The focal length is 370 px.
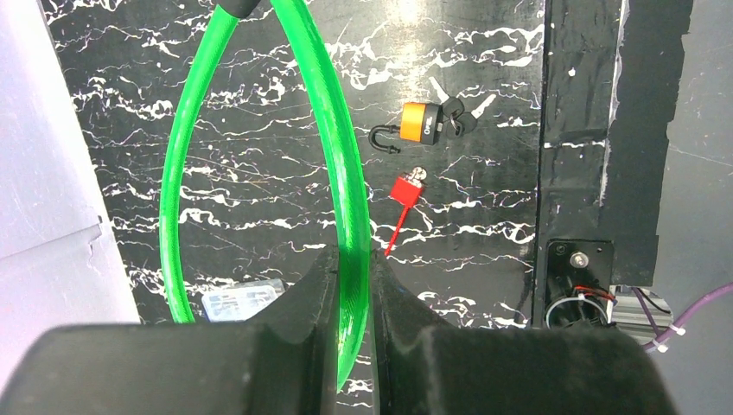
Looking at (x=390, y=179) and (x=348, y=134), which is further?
(x=390, y=179)

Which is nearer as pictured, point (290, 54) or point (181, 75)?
point (290, 54)

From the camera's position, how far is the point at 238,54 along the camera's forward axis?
49.3cm

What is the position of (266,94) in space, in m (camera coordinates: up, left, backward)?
(0.156, 0.125, -0.500)

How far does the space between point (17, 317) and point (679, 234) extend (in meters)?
0.89

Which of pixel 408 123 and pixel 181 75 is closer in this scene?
pixel 408 123

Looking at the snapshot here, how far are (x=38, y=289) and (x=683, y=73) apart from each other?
0.89 metres

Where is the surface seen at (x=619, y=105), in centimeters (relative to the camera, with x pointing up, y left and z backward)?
(10.9, -27.0, -38.3)

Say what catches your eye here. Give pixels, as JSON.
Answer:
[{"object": "green plastic-coated cable lock", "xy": [341, 173]}]

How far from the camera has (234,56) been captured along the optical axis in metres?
0.50

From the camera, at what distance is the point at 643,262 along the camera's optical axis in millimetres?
423

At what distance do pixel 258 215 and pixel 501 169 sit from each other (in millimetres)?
350

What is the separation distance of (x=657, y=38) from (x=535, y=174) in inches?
6.58

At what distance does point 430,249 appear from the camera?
498mm

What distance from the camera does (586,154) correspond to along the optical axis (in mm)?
407

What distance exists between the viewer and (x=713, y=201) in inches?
15.15

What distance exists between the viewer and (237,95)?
513 mm

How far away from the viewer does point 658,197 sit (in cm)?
39.8
